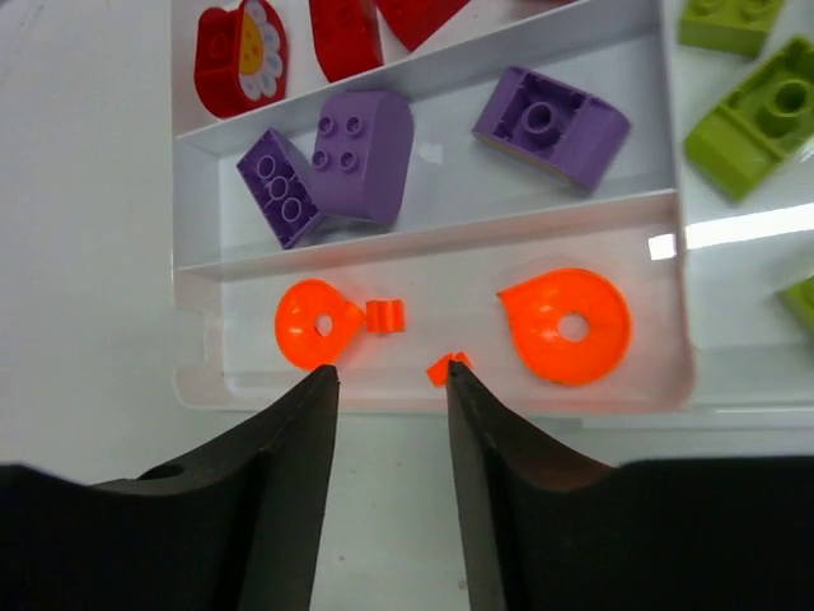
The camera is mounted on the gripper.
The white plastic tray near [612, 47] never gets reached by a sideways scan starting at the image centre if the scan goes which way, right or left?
Left
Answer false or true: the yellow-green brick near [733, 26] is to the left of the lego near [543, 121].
False
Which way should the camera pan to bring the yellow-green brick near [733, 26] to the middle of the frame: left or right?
Right
